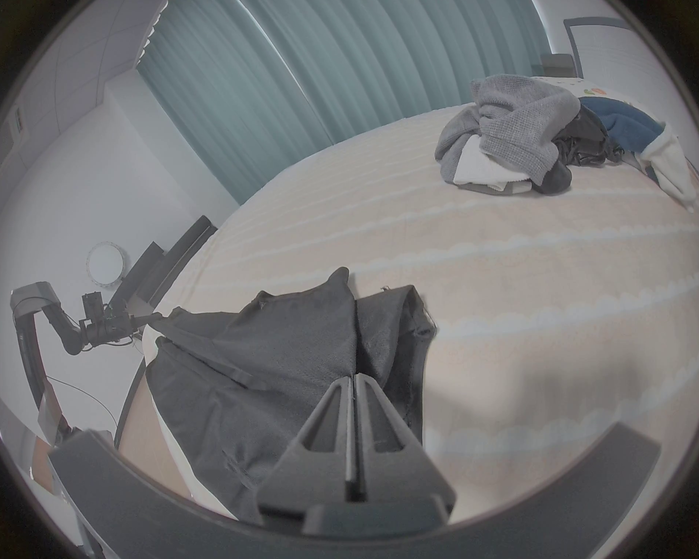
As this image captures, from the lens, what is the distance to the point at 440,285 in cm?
15.4

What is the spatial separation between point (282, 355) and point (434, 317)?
12.7 centimetres

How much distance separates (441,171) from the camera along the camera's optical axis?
24.8 cm

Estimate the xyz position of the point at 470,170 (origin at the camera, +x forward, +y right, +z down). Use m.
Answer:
(0.193, 0.150, -0.136)

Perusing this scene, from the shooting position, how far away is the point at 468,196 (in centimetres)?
20.6

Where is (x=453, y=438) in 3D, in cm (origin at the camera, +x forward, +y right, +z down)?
(8.5, 6.2, 9.5)

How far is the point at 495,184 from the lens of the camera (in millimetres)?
174

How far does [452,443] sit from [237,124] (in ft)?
7.43

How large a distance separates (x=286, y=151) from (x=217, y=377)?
1850mm

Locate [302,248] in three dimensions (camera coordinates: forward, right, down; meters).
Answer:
(0.301, -0.076, -0.049)

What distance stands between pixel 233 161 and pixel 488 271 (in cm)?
244.3

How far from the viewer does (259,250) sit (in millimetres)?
390

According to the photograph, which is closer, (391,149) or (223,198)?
(391,149)

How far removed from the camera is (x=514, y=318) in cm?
10.8

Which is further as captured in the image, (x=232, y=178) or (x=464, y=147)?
(x=232, y=178)

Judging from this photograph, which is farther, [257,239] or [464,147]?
[257,239]

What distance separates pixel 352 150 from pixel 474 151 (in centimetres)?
62.7

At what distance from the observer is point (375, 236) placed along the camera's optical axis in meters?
0.23

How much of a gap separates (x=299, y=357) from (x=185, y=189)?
8.501 feet

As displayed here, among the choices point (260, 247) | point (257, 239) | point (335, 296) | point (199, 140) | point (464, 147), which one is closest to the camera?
point (335, 296)

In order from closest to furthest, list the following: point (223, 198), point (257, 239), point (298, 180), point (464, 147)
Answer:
point (464, 147)
point (257, 239)
point (298, 180)
point (223, 198)

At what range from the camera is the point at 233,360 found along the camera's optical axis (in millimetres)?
180

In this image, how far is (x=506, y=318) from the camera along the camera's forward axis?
0.11 m
